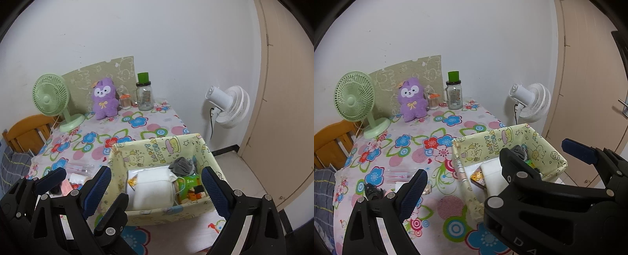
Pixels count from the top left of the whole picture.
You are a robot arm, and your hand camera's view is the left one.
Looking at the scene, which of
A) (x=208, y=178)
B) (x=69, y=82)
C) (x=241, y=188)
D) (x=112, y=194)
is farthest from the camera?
(x=241, y=188)

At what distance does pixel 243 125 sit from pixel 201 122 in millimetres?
571

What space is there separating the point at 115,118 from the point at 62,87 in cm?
30.5

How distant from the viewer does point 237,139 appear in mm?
1142

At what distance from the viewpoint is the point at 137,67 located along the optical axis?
1.928 feet

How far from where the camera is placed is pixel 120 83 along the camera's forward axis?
0.621m

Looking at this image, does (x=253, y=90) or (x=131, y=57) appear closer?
(x=131, y=57)

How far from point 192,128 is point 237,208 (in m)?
0.888

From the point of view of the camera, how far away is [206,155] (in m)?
0.216

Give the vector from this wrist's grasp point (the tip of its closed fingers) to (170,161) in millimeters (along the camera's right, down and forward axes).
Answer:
(32, 29, 157)

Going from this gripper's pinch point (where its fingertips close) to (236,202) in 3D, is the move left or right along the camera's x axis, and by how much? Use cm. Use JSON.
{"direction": "right", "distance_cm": 5.1}

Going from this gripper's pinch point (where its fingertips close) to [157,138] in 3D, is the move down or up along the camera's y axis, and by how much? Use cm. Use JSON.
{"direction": "up", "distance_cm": 2.8}

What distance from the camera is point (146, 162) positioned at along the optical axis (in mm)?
278

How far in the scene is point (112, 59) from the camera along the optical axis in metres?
0.529

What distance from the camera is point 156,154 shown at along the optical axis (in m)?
0.270

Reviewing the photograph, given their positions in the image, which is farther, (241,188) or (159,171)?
(241,188)

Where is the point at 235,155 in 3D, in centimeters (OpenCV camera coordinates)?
(94.1, 24.6, 119.4)

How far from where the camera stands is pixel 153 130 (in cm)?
45.2

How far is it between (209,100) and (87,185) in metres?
0.706

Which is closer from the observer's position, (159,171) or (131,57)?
(159,171)

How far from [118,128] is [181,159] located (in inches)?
12.89

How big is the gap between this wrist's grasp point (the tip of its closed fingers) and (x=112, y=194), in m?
0.110

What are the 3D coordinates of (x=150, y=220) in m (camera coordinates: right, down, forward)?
(-0.009, 0.132, 0.152)

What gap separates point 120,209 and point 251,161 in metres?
1.394

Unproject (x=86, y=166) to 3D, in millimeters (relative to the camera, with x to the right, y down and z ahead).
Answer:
(-216, 98, 326)

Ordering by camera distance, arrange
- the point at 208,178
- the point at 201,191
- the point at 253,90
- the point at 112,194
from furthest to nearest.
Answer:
1. the point at 253,90
2. the point at 201,191
3. the point at 112,194
4. the point at 208,178

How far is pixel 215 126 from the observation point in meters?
0.954
